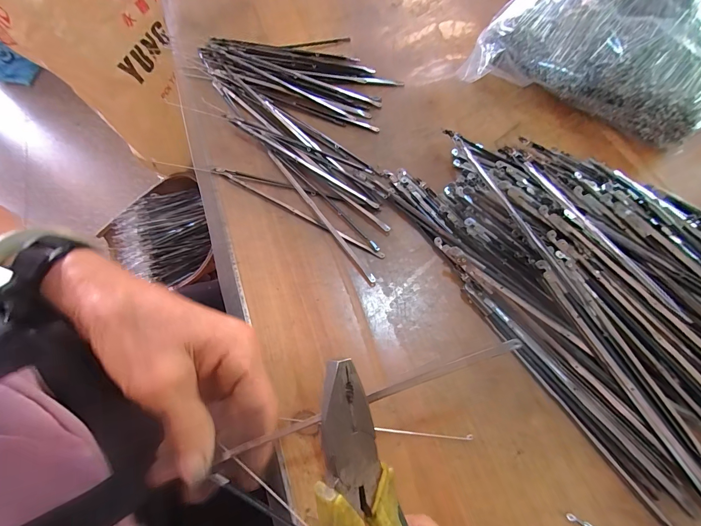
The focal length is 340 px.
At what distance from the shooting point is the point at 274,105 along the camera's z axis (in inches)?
13.74

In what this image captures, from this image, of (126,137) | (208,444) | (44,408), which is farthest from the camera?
(126,137)

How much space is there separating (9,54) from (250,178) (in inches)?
58.78

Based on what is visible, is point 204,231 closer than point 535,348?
No

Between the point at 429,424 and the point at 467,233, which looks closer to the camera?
the point at 429,424

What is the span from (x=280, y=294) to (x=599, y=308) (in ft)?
0.77

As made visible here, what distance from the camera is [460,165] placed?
0.31 m

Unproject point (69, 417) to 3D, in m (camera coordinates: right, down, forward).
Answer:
(-0.224, 0.123, 0.267)

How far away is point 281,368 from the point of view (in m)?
0.26

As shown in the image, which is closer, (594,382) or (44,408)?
(594,382)

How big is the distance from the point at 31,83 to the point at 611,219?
175.7cm

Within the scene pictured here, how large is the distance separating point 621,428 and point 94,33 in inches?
35.39

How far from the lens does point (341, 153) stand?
32.8 centimetres

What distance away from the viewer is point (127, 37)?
0.64 m

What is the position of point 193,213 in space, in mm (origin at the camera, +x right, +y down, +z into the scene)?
(-416, -132, 888)

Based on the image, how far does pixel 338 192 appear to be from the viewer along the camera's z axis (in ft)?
1.01

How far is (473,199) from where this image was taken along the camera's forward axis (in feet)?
0.90

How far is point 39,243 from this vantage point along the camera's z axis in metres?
0.20

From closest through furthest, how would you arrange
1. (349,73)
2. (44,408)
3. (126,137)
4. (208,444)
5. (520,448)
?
(208,444), (520,448), (44,408), (349,73), (126,137)

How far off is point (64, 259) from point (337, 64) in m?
0.31

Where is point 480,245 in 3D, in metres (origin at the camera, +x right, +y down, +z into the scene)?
(0.102, -0.014, 0.263)

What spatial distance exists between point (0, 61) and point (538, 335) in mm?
1783

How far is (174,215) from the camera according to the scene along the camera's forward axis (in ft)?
2.91
